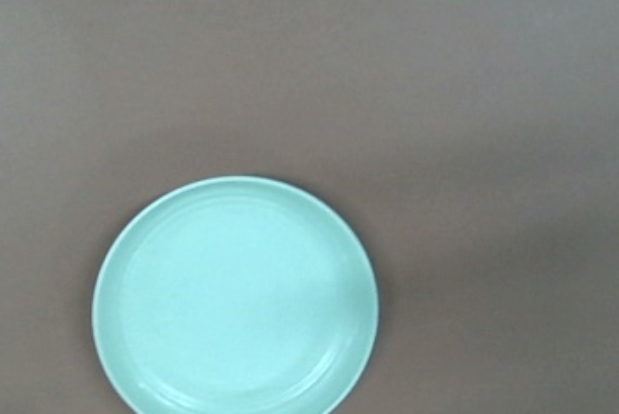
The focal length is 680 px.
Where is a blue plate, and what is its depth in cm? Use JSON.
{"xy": [234, 302], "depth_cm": 49.2}
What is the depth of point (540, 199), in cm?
48.6
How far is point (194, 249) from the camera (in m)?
0.479
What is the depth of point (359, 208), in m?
0.483
